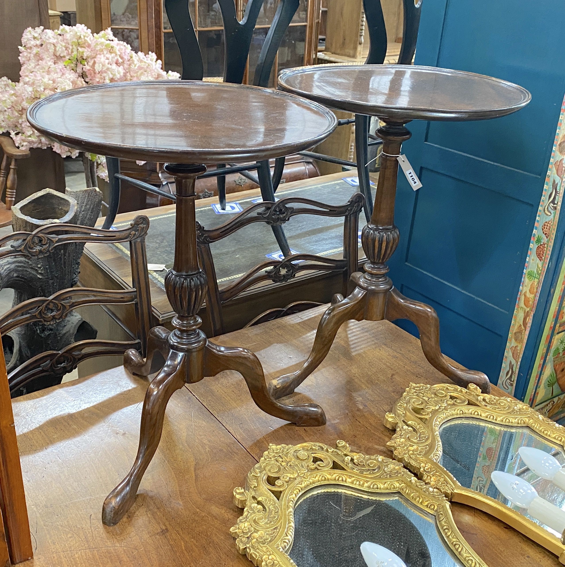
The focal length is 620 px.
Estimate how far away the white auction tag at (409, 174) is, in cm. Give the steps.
Opposite edges: (399, 155), (418, 188)
Real size ≈ 9.7 cm
Apparent size = √((418 − 399)² + (188 − 155)²) = 38 px
Distance = focal length × real size ÷ apparent size = 620 × 9.7 ÷ 38 = 158.3 cm
